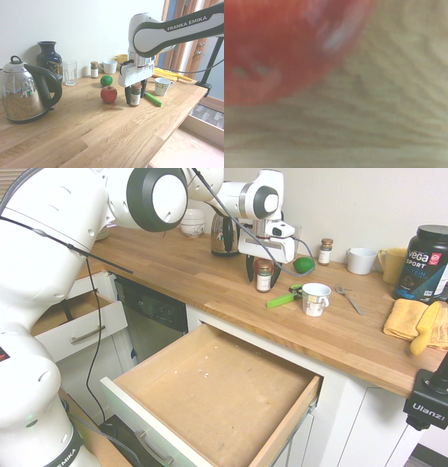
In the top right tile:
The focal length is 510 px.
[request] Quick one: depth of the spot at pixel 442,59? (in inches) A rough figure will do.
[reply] 6 in
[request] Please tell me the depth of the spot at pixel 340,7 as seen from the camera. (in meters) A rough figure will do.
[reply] 0.11 m
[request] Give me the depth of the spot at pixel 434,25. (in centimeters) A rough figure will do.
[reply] 16 cm
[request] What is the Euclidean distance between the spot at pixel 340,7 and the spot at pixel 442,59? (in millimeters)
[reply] 59 mm
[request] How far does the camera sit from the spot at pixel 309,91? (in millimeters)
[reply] 162 mm
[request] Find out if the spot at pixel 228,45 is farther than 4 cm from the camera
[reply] Yes
